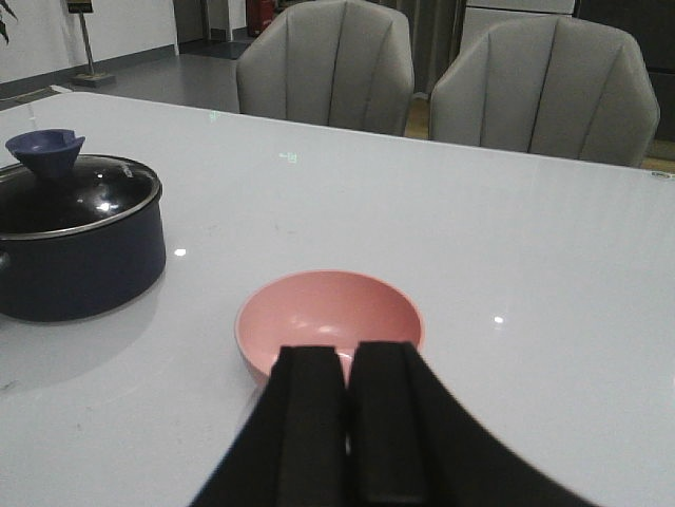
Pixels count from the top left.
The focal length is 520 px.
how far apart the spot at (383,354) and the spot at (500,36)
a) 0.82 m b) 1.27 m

b) 1.27 m

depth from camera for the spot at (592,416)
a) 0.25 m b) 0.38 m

b) 0.38 m

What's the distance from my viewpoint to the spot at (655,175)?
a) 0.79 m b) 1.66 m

a) 0.79 m

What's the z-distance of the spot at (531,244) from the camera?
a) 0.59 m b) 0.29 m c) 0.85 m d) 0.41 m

a) 0.59 m

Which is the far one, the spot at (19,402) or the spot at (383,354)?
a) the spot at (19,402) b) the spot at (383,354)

a) the spot at (19,402)

